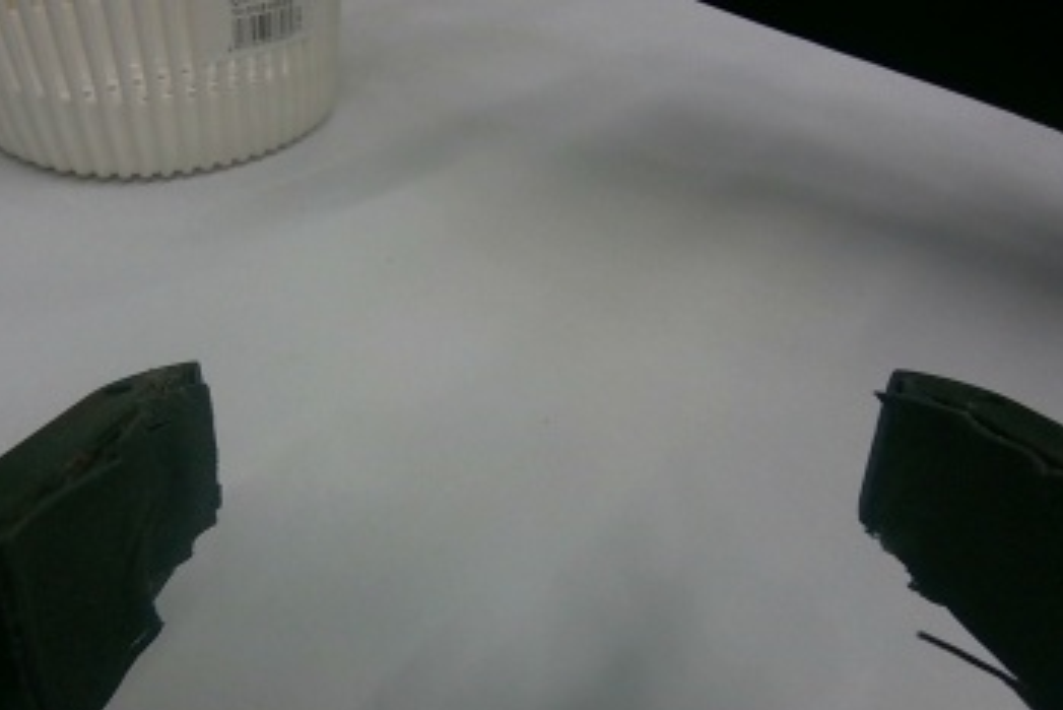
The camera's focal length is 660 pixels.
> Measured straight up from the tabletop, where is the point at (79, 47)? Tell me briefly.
It's 46 mm up.
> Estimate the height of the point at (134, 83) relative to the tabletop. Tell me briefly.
It's 36 mm up.
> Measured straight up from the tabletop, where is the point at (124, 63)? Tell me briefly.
Its height is 43 mm.
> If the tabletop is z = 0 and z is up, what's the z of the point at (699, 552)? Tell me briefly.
Its height is 0 mm.
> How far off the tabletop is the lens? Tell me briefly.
It's 137 mm up.
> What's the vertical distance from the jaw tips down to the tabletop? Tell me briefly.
The tips are 56 mm up.
